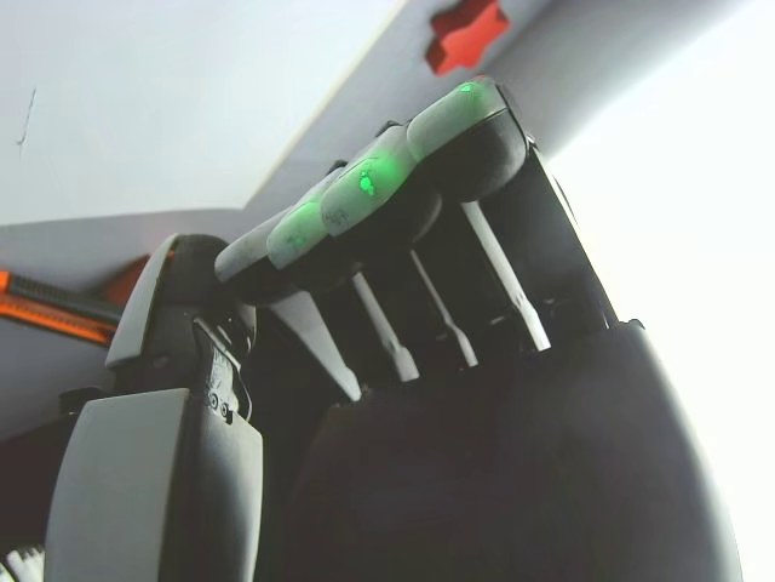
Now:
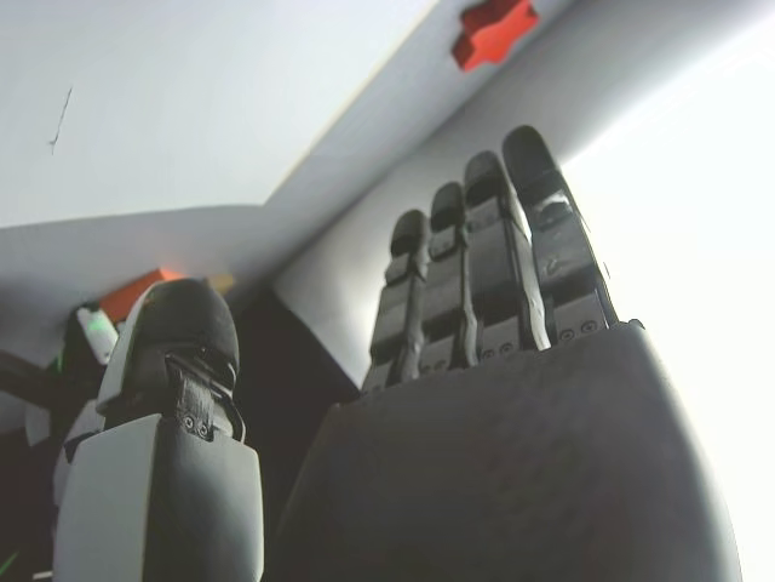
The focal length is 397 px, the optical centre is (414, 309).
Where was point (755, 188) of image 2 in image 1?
[729, 187]
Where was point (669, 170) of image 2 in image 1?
[644, 171]
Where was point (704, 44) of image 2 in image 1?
[673, 46]
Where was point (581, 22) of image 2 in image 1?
[554, 27]
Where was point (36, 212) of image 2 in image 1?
[9, 213]
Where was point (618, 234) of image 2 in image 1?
[597, 236]
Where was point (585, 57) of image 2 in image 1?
[559, 62]
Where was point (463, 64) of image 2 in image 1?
[436, 69]
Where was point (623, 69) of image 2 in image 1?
[595, 73]
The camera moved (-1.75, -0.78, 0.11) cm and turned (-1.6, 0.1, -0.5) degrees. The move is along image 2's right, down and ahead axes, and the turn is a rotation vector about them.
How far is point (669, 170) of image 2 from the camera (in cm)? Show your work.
In image 1: (644, 171)
Lens distortion: small
Without the rotation = (644, 171) rotated by (1.6, -0.1, 0.5) degrees = (647, 161)
Parallax in x = 647 - 669 = -22 px
Pixels from centre = 647 - 414 = 233 px
Depth = (focal length · move right - pixels from centre · move ahead) / parallax = (397 · (-1.75) - 233 · 0.11) / (-22) = (-694.75 - 25.63) / (-22) = -720.38 / (-22) = 32.7 cm
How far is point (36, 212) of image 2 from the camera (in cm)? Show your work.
In image 1: (9, 213)
Lens distortion: too large to triangulate
Depth ≈ 19.1 cm
